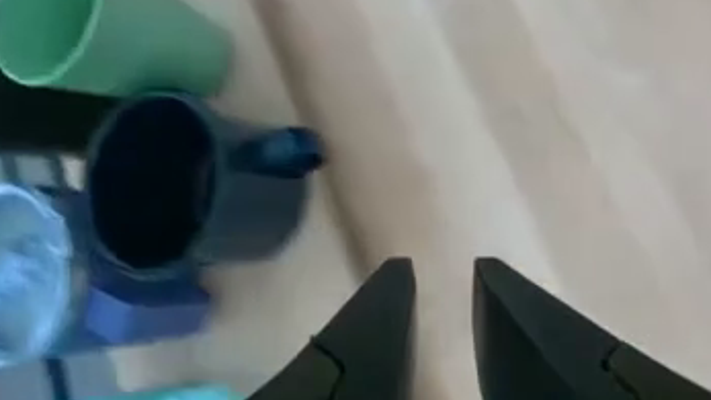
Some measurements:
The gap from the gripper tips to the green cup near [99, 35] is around 283mm.
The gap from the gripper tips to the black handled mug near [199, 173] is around 297mm.
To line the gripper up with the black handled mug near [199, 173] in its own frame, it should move 117mm to the left and 73mm down.
